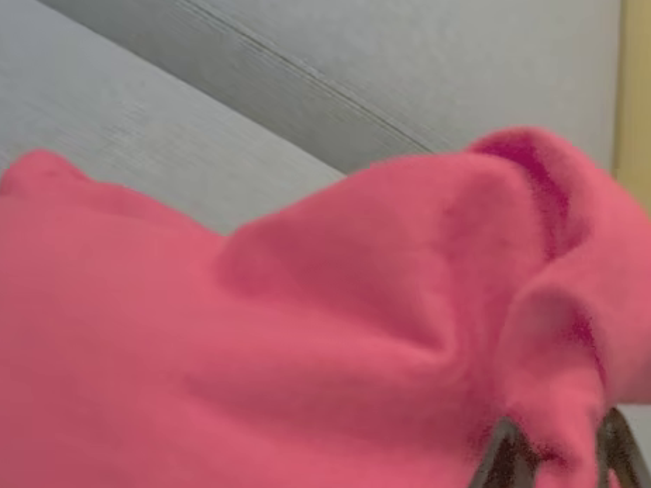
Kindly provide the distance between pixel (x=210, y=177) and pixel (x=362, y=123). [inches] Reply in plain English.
I get 6.3 in.
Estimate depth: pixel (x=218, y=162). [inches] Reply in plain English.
About 13.4 in from the camera.
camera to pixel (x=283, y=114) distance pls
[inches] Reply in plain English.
Roughly 18.2 in.
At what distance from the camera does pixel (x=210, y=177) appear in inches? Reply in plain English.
Its depth is about 13.0 in.
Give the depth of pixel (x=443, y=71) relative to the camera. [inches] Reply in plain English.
About 20.3 in.
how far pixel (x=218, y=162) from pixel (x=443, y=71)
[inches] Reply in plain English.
It comes to 9.2 in.
